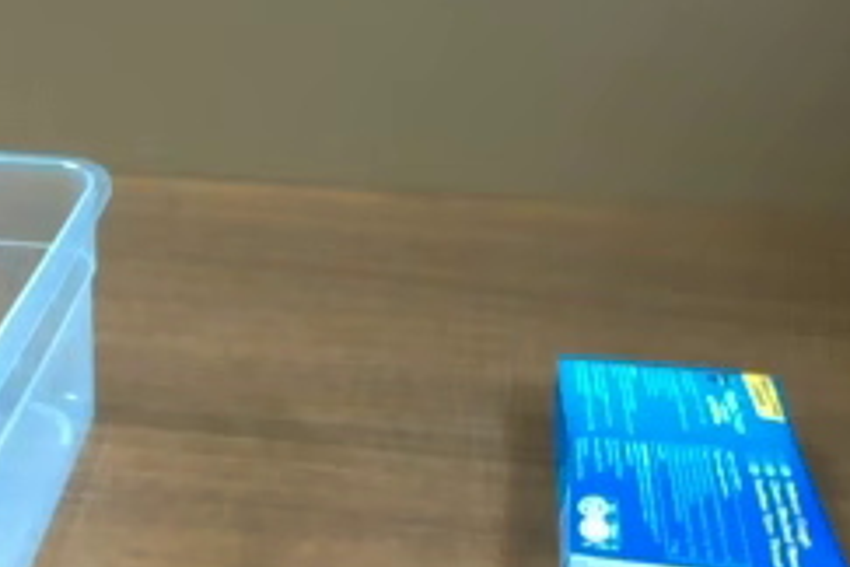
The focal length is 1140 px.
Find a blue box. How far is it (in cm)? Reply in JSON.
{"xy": [697, 533], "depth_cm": 34.5}
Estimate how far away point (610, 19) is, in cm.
57.7
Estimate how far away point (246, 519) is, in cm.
38.6
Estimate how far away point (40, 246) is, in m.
0.42
